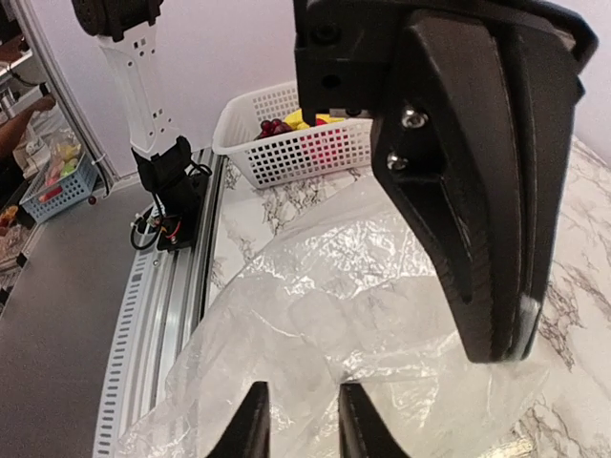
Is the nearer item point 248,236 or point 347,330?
point 347,330

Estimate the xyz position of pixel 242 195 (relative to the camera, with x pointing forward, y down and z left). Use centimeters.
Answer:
(55.6, -5.3, 9.5)

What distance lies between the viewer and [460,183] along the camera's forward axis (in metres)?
0.064

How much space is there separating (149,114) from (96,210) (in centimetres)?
39.9

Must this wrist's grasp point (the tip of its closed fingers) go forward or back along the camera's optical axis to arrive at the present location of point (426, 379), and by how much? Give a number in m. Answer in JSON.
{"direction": "forward", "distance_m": 0.171}

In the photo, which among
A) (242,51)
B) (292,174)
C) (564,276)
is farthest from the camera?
(242,51)

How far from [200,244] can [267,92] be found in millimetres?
353

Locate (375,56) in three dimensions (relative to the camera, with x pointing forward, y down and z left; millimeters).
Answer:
(77, -45, -21)

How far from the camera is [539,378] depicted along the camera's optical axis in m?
0.236

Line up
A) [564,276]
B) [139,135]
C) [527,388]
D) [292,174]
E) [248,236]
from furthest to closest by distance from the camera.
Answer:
[292,174]
[248,236]
[139,135]
[564,276]
[527,388]

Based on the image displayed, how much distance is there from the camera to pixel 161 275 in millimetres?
457

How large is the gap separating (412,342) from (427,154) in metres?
0.256

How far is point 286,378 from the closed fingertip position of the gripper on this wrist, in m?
0.231

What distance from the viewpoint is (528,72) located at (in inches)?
2.20

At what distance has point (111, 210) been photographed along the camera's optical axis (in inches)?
24.99

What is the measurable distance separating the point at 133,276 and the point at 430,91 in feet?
1.666

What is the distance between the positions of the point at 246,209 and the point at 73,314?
341 millimetres

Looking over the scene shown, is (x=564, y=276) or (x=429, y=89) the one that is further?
(x=564, y=276)

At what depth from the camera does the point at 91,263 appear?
51.8cm

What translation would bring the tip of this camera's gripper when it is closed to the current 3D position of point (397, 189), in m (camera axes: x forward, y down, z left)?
(0.008, -0.064, -0.031)

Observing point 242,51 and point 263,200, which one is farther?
point 242,51

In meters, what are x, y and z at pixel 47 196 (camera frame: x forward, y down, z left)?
(0.658, -0.076, 0.628)

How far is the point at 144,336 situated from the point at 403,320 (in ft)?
1.043

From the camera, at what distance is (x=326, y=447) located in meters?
0.246

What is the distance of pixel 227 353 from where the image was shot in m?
0.339

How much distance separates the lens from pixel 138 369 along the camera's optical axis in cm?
34.7

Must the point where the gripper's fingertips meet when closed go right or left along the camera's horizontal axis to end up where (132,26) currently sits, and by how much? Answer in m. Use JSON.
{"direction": "left", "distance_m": 0.181}
